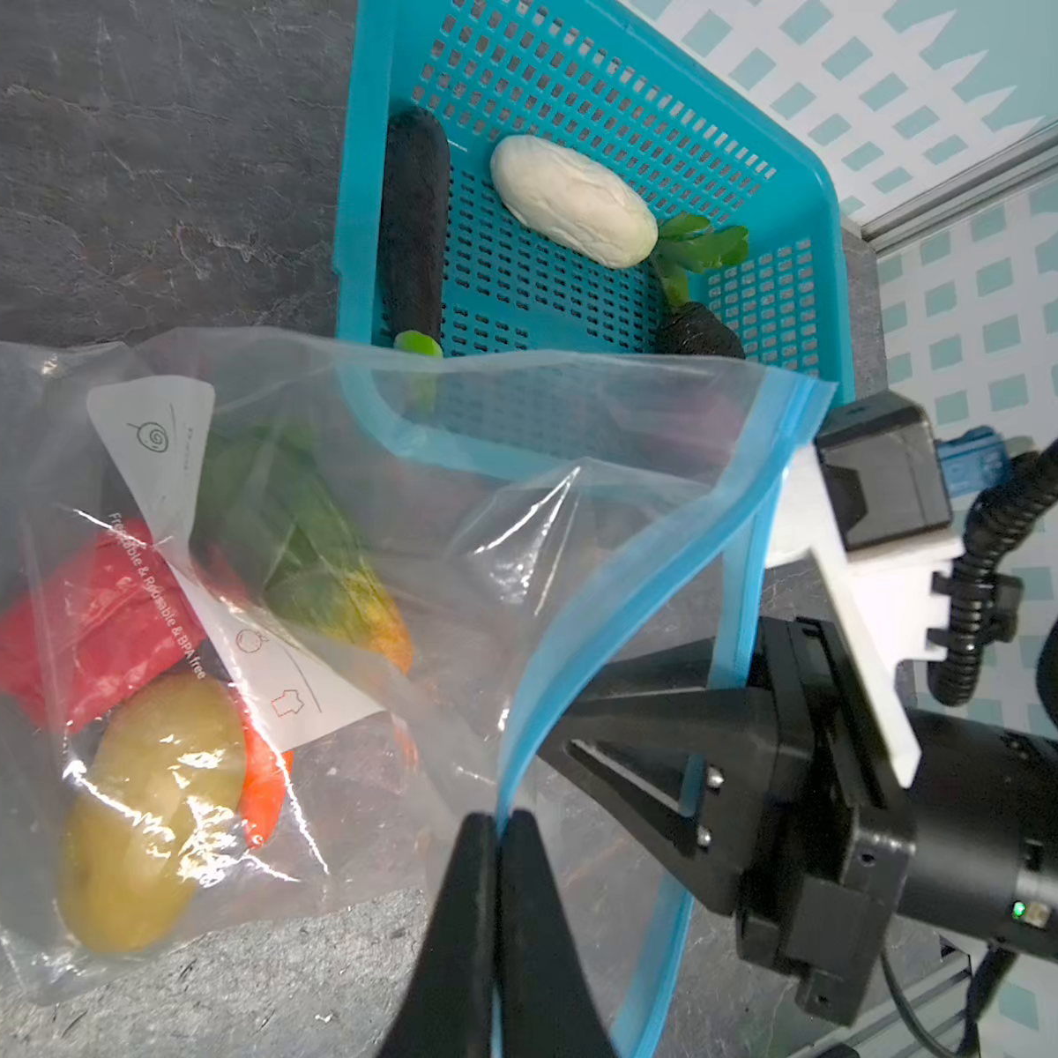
**If you reflected this image in a mirror held along its side edge, would the reflection show the white radish to the left or right of the dark eggplant?**
Left

**From the viewpoint of someone looking back toward the camera, is the dark eggplant left of the white radish?**
No

